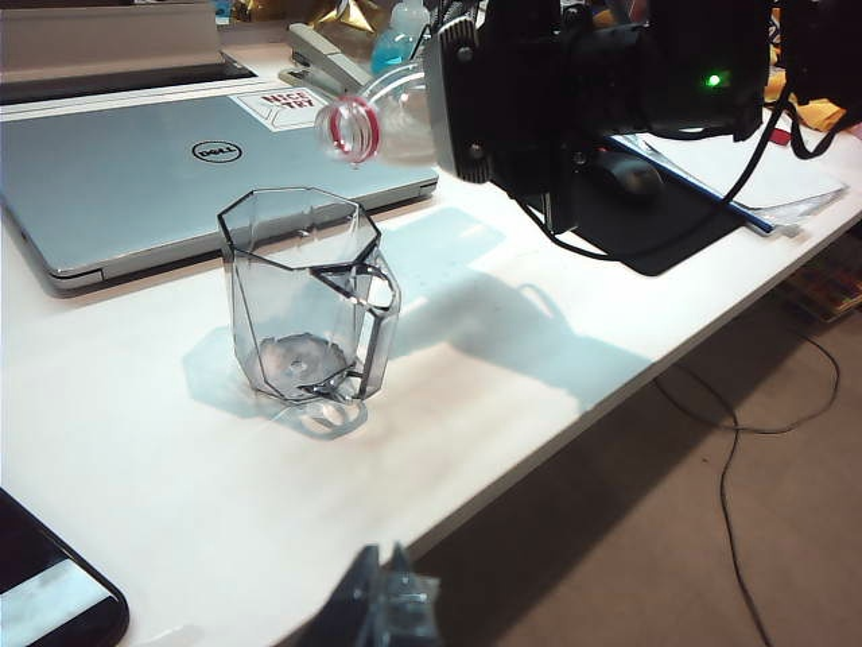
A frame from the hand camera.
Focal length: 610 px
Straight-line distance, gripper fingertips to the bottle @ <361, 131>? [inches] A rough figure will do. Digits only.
11
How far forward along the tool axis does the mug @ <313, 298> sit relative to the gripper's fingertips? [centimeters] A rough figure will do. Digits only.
21
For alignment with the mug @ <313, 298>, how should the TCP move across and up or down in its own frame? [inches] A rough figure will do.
left: 2, then down: 2
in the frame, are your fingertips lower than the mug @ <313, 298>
yes
